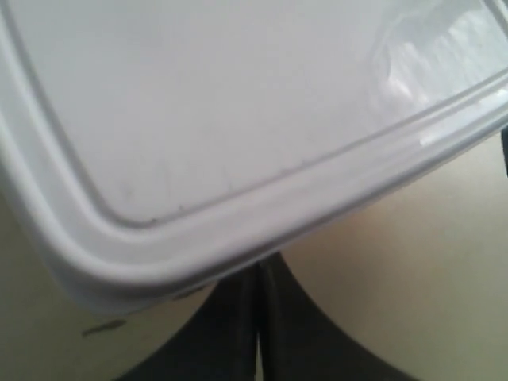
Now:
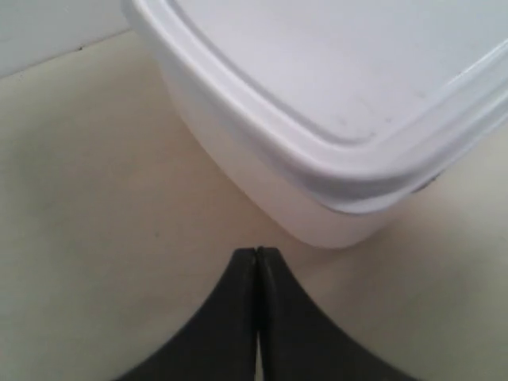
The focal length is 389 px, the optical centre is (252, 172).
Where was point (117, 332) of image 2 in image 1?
out of view
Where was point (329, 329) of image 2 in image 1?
on the gripper
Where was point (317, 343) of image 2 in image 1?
on the gripper
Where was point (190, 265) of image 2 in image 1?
out of view
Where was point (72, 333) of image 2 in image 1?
out of view
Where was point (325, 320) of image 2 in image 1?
on the gripper
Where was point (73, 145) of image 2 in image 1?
out of view
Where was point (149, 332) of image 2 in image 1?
out of view
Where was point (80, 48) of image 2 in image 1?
out of view
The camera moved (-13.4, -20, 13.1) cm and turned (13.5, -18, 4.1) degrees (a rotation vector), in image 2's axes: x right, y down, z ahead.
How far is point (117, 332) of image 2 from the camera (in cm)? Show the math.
Same point in image 1: out of view, so can't triangulate
Estimated depth ≈ 14.7 cm
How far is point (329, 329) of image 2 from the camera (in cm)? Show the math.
Same point in image 1: it moves with the camera, so can't triangulate
Estimated depth ≈ 7.4 cm
